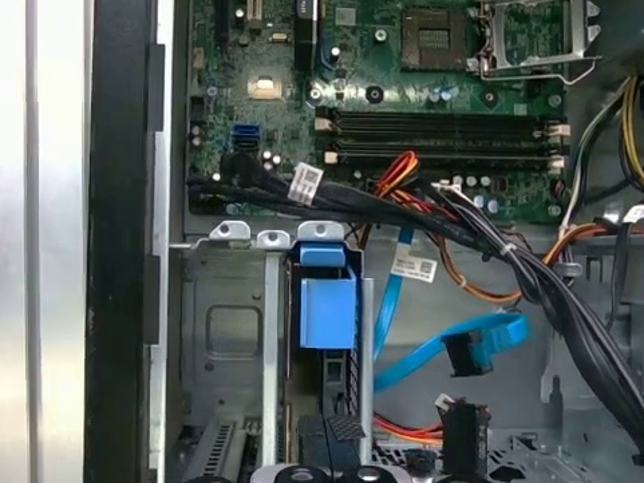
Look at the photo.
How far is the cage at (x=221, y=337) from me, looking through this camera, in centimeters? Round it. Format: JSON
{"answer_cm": 35}
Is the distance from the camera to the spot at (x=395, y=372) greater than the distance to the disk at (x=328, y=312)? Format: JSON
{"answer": true}
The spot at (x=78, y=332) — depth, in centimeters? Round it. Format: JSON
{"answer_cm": 35}
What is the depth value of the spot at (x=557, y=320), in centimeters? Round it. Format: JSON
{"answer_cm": 27}
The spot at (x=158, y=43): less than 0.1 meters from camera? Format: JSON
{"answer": false}
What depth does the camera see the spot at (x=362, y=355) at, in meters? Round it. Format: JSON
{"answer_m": 0.21}
